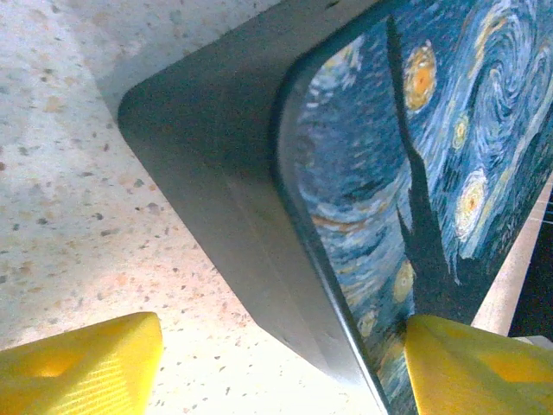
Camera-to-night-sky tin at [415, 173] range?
71 millimetres
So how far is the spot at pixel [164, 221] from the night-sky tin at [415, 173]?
84 millimetres
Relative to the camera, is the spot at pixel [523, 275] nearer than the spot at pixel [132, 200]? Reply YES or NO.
NO
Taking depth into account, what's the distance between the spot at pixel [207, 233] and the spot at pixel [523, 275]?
674 millimetres
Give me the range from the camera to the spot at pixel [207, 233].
102 millimetres
